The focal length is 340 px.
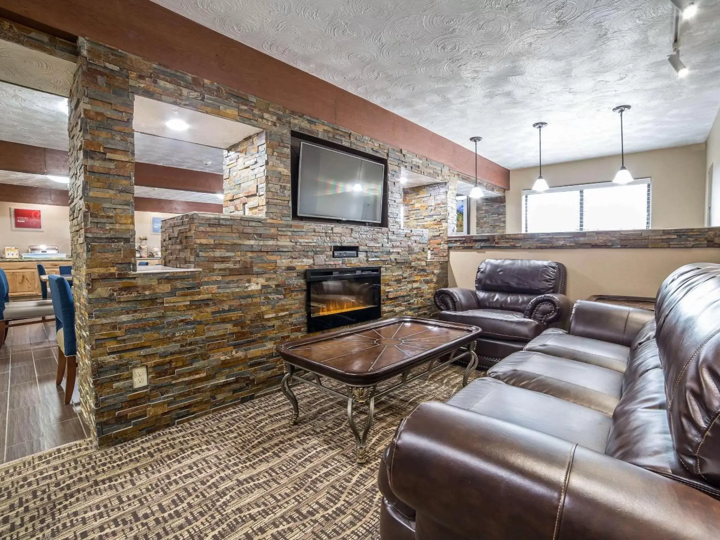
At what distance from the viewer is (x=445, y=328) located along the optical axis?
8.84ft

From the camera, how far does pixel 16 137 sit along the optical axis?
437 cm

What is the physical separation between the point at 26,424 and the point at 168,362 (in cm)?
103

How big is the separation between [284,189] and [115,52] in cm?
134

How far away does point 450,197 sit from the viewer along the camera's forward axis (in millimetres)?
5036

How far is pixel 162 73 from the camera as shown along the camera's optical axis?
2.32m

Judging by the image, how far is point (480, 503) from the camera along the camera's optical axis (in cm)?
71

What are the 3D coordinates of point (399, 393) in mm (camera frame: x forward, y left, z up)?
(2695, -316, -981)

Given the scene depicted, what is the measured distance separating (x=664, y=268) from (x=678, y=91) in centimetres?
187

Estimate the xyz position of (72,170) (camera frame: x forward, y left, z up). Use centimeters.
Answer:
(227, 184, 64)

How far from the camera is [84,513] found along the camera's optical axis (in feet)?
5.06

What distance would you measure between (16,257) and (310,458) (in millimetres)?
8858

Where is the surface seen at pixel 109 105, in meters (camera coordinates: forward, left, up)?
(2.10, 1.49, 0.99)

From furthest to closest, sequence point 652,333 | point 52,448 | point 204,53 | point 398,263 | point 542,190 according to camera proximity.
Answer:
point 542,190 > point 398,263 > point 204,53 > point 52,448 > point 652,333

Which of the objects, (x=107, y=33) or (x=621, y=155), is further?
(x=621, y=155)

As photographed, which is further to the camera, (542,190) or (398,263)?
(542,190)

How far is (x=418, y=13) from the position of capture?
2.33m

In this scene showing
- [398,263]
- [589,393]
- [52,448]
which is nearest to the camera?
[589,393]

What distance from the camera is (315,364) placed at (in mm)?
1896

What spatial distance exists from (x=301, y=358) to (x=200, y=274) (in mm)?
1027

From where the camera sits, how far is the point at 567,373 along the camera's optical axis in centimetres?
166

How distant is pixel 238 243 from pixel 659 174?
643 cm

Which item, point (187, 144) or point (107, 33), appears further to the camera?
point (187, 144)
